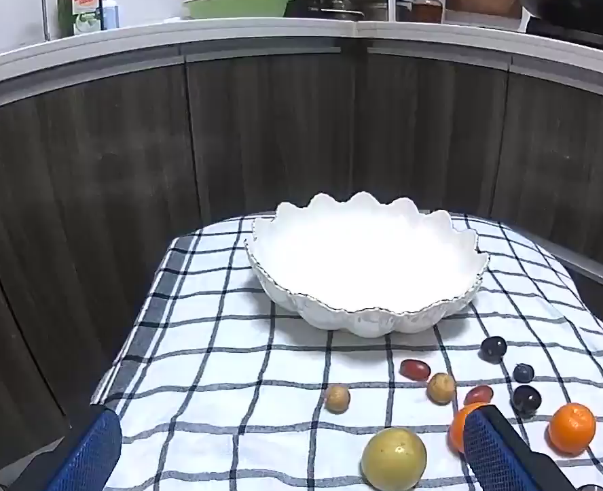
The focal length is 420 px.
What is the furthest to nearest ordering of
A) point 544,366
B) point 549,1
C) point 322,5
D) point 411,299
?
point 322,5
point 549,1
point 411,299
point 544,366

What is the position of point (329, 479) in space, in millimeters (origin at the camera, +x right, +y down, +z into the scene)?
(21, 170, 270)

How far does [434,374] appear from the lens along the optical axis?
0.372 m

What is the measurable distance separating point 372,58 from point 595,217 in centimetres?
58.1

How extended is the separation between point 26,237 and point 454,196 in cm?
81.7

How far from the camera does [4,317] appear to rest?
55.2 centimetres

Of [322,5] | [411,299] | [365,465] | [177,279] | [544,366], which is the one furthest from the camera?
[322,5]

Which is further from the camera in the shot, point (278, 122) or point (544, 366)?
point (278, 122)

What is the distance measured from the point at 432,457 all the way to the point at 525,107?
2.133 feet

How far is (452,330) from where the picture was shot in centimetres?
43.0

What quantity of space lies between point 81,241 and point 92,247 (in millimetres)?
24

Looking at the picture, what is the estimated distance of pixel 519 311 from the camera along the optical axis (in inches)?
17.79

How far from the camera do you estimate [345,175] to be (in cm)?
104.0

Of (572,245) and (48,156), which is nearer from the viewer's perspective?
(48,156)

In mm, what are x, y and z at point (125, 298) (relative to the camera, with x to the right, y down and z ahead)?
(-324, 94, 719)

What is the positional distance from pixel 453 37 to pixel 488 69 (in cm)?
9.1

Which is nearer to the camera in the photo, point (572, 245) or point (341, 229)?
point (341, 229)

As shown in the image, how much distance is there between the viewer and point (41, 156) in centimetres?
53.3

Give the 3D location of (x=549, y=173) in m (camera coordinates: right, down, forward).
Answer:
(0.460, -0.144, 0.675)

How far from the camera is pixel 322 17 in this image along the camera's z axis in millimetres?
1268

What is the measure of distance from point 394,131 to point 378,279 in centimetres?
51.2

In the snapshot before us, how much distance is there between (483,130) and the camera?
0.751 meters

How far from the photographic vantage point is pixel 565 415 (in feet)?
0.897
